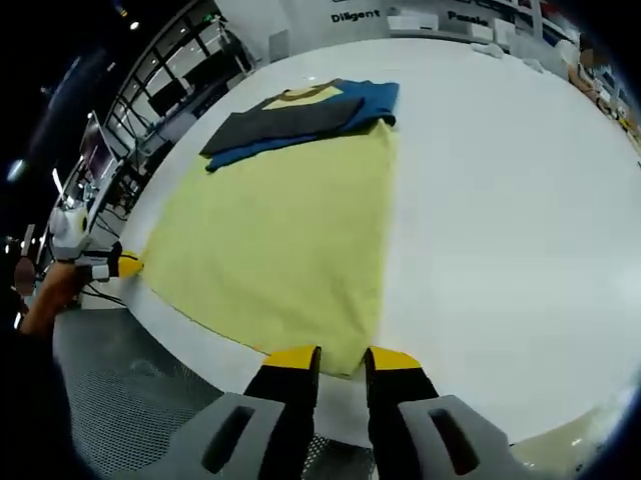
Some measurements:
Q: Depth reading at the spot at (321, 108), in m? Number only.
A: 0.254
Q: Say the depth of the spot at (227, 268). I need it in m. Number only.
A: 0.177
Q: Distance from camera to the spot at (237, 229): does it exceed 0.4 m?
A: No.
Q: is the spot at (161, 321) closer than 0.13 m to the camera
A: No.
